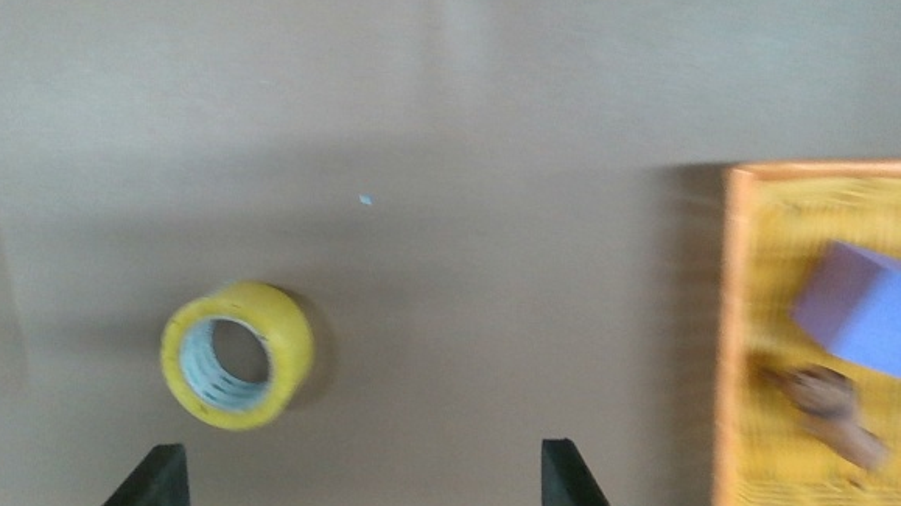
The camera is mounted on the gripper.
To grasp the tape, what opening width is needed?
Answer: 109mm
Find the depth of the yellow tray.
Answer: 442mm
Let me check the distance from the yellow tray located at (785, 489) to the tape located at (224, 400).
Answer: 422mm
